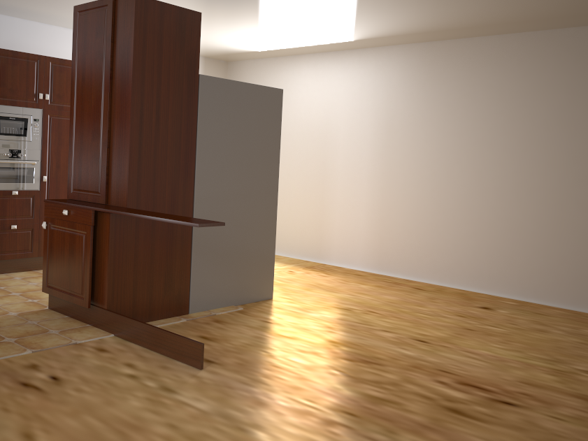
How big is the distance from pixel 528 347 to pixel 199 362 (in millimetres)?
2232

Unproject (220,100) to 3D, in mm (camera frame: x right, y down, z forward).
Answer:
(-549, -894, 4569)

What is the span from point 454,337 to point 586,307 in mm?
1744

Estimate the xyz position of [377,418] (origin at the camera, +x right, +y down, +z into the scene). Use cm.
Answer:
(38, 91, 292)

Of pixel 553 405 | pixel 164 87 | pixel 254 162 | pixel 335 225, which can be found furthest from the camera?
pixel 335 225

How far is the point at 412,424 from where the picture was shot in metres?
2.87

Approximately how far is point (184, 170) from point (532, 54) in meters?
3.39

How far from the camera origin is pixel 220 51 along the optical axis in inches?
290

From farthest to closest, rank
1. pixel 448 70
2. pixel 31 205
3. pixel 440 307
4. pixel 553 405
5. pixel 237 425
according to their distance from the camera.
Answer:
1. pixel 448 70
2. pixel 31 205
3. pixel 440 307
4. pixel 553 405
5. pixel 237 425

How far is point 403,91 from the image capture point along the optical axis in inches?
255

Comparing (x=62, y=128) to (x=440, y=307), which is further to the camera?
(x=62, y=128)

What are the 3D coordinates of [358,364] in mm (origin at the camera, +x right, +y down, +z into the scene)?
(375, 839, 3670)

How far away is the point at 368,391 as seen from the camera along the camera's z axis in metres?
3.24

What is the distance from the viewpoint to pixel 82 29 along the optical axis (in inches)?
169

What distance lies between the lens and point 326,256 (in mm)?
7224

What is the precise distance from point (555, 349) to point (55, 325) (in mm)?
3324

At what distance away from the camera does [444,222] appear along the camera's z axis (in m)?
6.24

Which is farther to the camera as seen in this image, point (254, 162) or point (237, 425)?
point (254, 162)

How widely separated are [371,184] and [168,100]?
3.12m

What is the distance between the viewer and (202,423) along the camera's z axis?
9.00ft

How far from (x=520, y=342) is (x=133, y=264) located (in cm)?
269

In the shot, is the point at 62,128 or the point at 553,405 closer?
the point at 553,405

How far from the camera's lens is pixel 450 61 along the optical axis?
6.11 m
